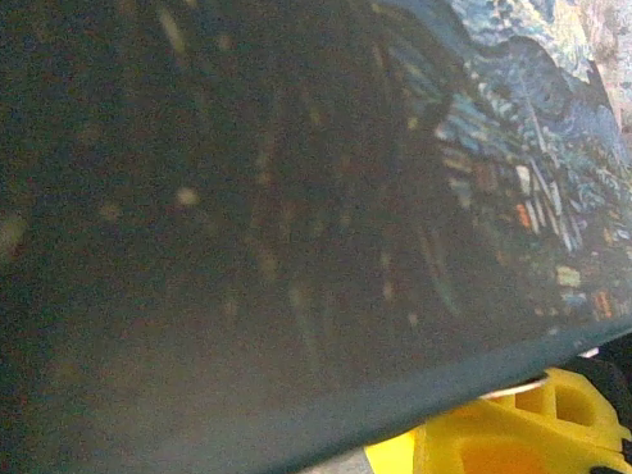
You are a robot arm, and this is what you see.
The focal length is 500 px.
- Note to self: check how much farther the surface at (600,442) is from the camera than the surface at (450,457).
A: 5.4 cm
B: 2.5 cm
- A
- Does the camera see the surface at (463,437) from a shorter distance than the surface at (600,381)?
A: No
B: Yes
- B
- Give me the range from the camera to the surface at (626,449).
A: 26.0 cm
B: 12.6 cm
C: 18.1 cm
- B
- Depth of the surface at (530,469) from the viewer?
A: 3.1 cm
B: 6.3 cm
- B
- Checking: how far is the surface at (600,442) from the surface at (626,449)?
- 1.3 cm
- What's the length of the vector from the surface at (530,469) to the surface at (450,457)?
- 1.0 cm
